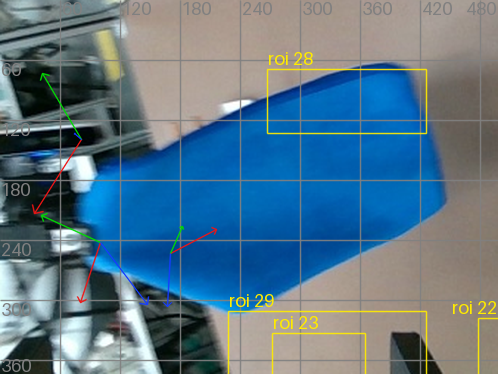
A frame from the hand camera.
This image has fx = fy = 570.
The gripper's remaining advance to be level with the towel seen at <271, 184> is 10.1 inches.
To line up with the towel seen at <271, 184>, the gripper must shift right.
